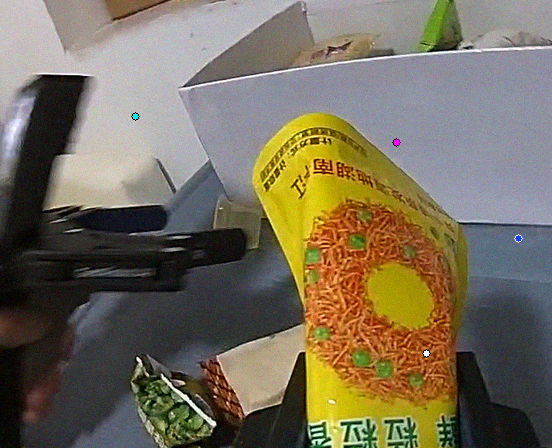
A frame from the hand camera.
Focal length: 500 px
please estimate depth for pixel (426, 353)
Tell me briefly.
Close to 9.3 centimetres.
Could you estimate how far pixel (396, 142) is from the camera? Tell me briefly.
Maybe 29.1 centimetres.
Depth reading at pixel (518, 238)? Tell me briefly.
Depth: 27.9 centimetres.
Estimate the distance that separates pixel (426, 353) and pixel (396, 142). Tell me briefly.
They're about 21.5 centimetres apart.
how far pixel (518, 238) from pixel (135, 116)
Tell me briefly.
About 76.8 centimetres apart.
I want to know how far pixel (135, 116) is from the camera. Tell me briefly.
Looks like 89.4 centimetres.
